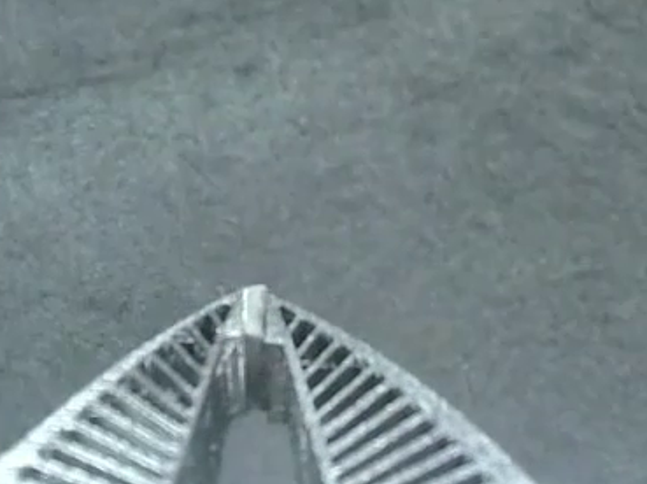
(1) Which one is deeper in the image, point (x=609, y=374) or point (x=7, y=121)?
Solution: That would be point (x=7, y=121).
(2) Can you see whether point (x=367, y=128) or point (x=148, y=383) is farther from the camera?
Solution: Point (x=367, y=128) sits farther back.
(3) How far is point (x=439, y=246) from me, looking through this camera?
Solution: Maybe 17.3 cm.
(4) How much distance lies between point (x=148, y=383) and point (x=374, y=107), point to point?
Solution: They're about 9.9 cm apart.
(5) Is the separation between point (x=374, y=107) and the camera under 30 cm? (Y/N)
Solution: Y
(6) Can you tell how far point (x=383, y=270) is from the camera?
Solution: Looks like 17.4 cm.
